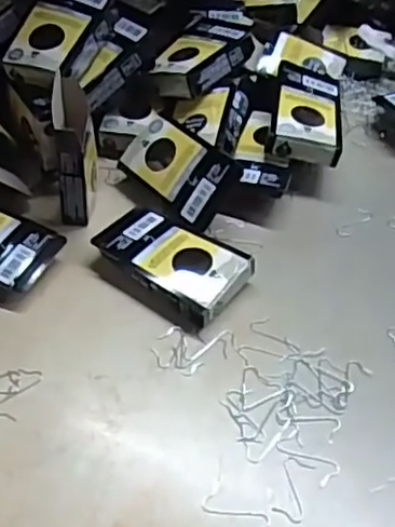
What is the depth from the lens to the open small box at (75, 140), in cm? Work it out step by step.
Edge pixels: (69, 77), (83, 226)
True size across the view: about 10.5 cm
Apparent size = sqrt((83 - 69)^2 + (226 - 77)^2) = 150 px
Focal length: about 670 px
Depth = focal length * true size / apparent size = 670 * 10.5 / 150 = 46.9 cm
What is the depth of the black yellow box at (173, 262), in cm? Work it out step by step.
Edge pixels: (123, 214), (229, 303)
True size across the view: about 9.3 cm
Apparent size = sqrt((229 - 123)^2 + (303 - 214)^2) = 138 px
Depth = focal length * true size / apparent size = 670 * 9.3 / 138 = 45.2 cm
